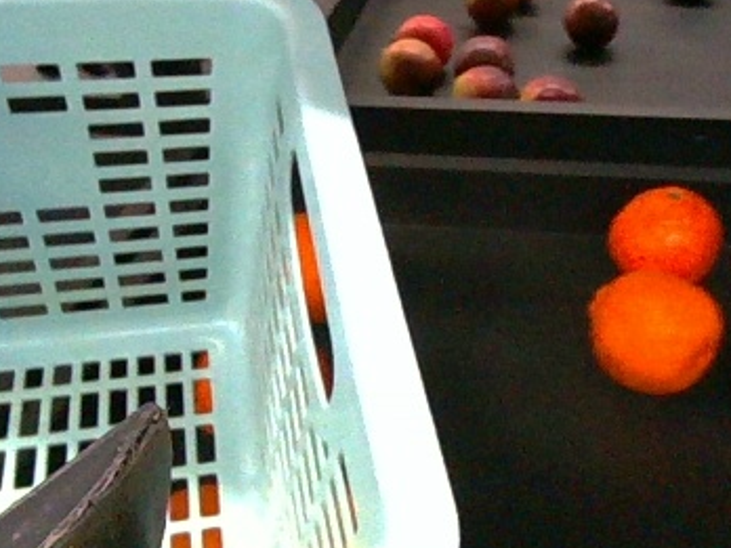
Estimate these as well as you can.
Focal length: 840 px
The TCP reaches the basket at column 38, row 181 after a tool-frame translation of 19.3 cm to the left, 9.2 cm down and 26.8 cm forward.
